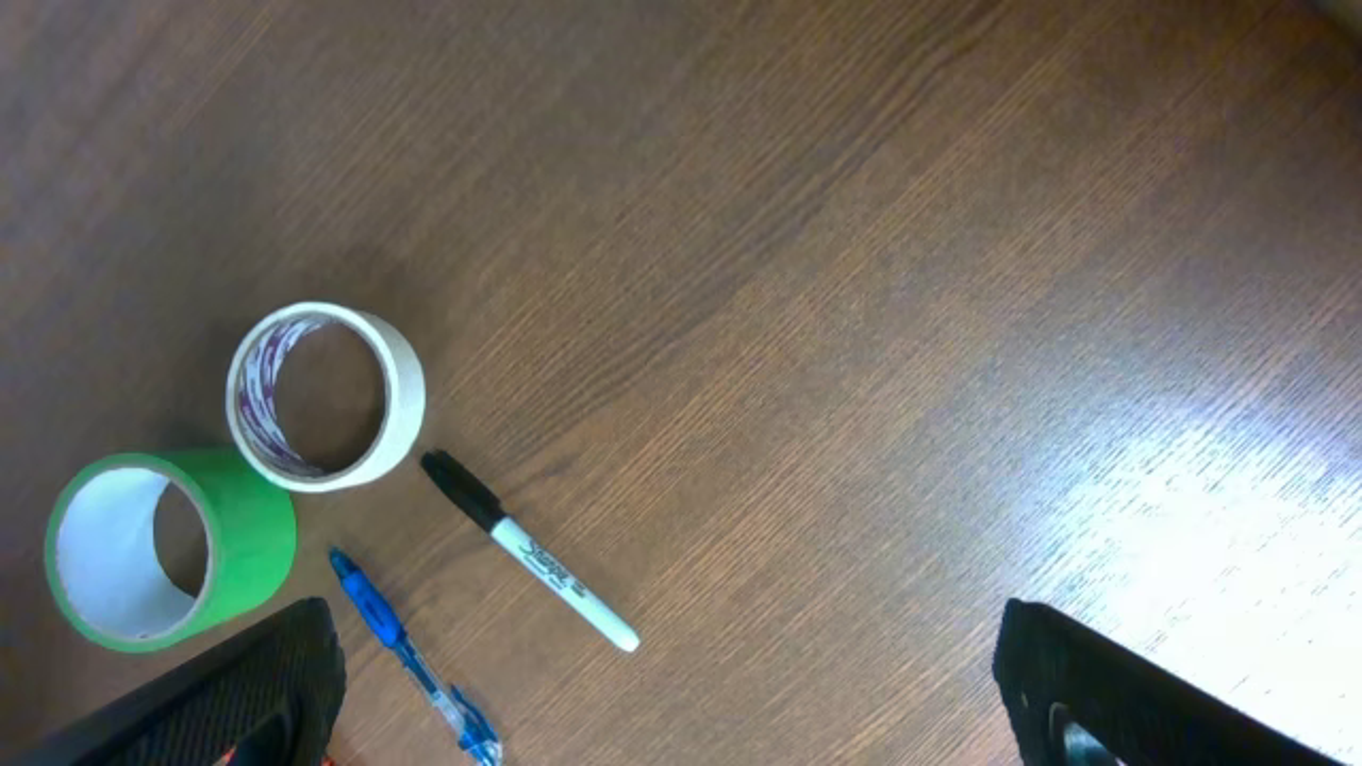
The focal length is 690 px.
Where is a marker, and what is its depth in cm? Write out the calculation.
Position in the image: (464, 490)
Endpoints: (425, 454), (637, 646)
Size in the image = sqrt((637 - 425)^2 + (646 - 454)^2) = 286 px
Physical size: about 13.8 cm
Distance = focal length * physical size / size in the image = 690 * 13.8 / 286 = 33.3 cm
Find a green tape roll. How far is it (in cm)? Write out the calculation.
Position in the image: (120, 598)
Endpoints: (165, 454), (175, 641)
Size in the image = sqrt((175 - 165)^2 + (641 - 454)^2) = 187 px
Physical size: about 8.3 cm
Distance = focal length * physical size / size in the image = 690 * 8.3 / 187 = 30.6 cm
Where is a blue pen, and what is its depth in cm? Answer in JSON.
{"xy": [386, 628], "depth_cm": 33.4}
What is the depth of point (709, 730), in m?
0.322
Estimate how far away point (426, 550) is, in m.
0.341
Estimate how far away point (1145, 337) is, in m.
0.303
